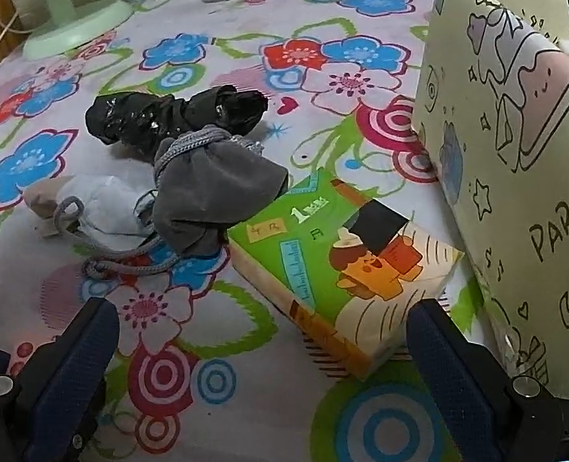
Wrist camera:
<question>Who's farther from the camera here, the spot at pixel column 417, row 341 or the spot at pixel column 303, row 288? Use a full sentence.</question>
<answer>Depth comparison of the spot at pixel column 417, row 341 and the spot at pixel column 303, row 288: the farther is the spot at pixel column 303, row 288.</answer>
<question>How far apart, point to point, are the spot at pixel column 404, row 450 and the grey drawstring pouch at column 213, row 186? Use a full sentence.</question>
<answer>Measured point to point, the spot at pixel column 404, row 450 and the grey drawstring pouch at column 213, row 186 are 11.7 cm apart.</answer>
<question>What distance separates the spot at pixel column 390, row 312 from the spot at pixel column 186, row 181? Use a full sentence.</question>
<answer>Measured in 3D, the distance from the spot at pixel column 390, row 312 to the spot at pixel column 186, row 181 is 9.1 cm.</answer>
<question>Where in the image can you see the black plastic roll?</question>
<answer>column 167, row 118</answer>
